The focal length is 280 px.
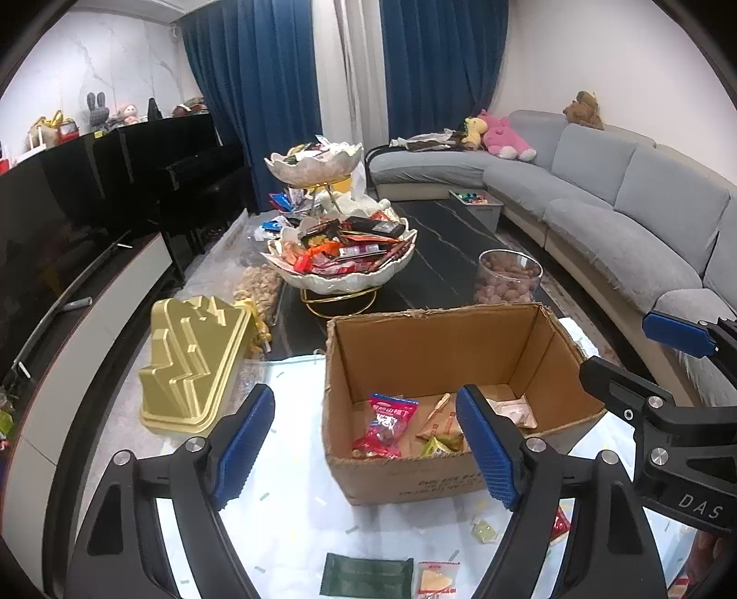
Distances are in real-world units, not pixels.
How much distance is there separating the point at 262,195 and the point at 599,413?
8.839 feet

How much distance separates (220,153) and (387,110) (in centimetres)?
146.6

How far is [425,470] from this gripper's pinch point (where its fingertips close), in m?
0.10

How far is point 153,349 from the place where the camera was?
249 millimetres

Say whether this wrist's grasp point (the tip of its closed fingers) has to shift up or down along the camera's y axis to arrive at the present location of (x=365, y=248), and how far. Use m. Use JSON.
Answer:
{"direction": "up", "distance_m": 0.142}

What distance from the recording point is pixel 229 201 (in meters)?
1.78

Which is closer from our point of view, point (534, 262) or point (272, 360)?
point (534, 262)

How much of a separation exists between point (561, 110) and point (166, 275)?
10.232 ft

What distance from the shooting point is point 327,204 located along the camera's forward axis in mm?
828

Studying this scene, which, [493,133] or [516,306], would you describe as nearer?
[516,306]

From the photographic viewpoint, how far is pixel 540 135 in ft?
5.23

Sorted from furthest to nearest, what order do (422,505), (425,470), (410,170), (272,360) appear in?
(410,170)
(272,360)
(422,505)
(425,470)

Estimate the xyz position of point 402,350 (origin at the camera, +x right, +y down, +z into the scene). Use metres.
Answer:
(0.040, 0.041, 0.303)

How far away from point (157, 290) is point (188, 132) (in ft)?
4.57

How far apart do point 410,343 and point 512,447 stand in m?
0.22

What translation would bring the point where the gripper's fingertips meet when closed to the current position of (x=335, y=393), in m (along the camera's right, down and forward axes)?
(-0.025, 0.034, 0.105)

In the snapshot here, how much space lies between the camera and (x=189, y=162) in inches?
50.83

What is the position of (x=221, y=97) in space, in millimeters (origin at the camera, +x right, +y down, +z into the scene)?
(-1274, -1912, 1728)

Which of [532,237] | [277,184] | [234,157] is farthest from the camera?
[277,184]

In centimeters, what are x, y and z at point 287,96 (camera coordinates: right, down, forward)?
(-64.8, -181.2, 179.4)

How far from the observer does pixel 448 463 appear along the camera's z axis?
16.9 cm

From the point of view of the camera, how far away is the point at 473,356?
1.033 feet

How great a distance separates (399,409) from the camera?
1.003 feet

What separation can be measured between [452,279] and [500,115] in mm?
2665

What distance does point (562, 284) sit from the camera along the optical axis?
3.845 feet

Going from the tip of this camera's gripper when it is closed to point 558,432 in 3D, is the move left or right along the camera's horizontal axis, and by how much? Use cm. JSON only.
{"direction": "right", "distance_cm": 14.3}

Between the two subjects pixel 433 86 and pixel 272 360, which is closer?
pixel 272 360
